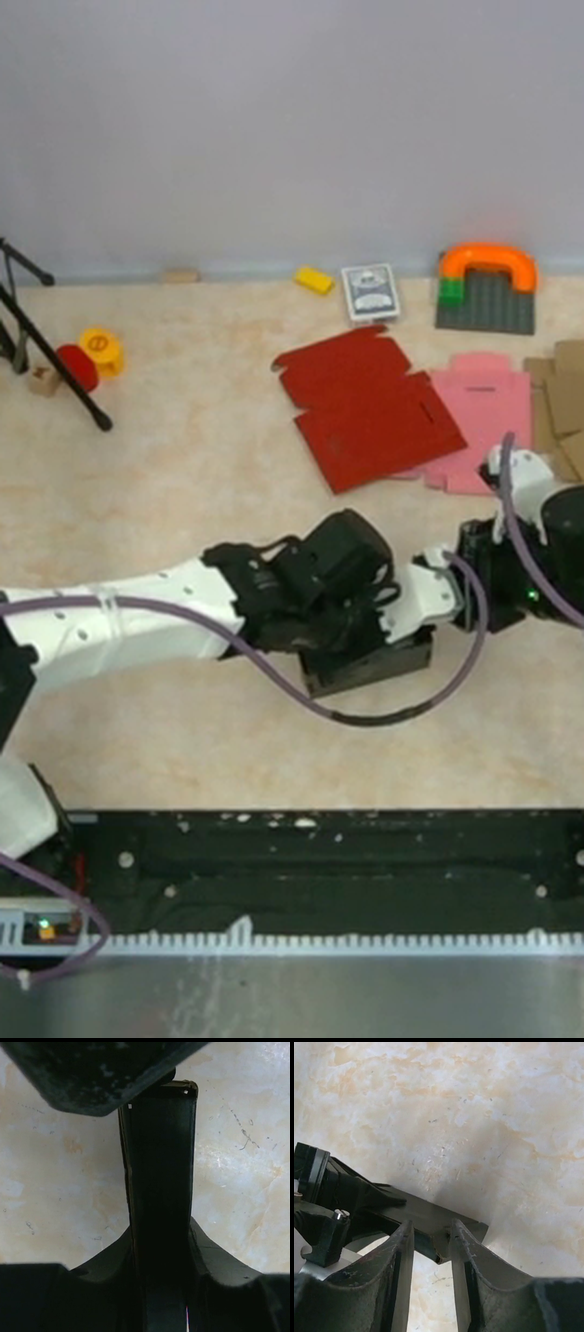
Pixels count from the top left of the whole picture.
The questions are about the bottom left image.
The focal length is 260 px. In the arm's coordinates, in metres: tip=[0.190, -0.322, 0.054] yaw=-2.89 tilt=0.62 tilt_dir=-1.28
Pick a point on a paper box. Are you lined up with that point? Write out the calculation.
Paper box: pixel (158, 1163)
Where the gripper would land if lowered vertically: (165, 1220)
Gap right in the picture ~ -0.001 m
Gap up in the picture ~ 0.041 m
Picture right, in the arm's axes = (cos(yaw), sin(yaw)) = (cos(-2.89), sin(-2.89)) = (-0.969, -0.249)
Picture up, in the arm's axes = (-sin(yaw), cos(yaw)) = (0.249, -0.969)
Move = gap right * picture right + gap up * picture up = -0.001 * (-0.969, -0.249) + 0.041 * (0.249, -0.969) = (0.011, -0.039) m
New position = tip + move = (0.190, -0.322) + (0.011, -0.039) = (0.201, -0.361) m
Distance to move = sqrt(0.011**2 + (-0.039)**2) = 0.041 m
Lined up (within 0.02 m)? 0.041 >= 0.02, so no
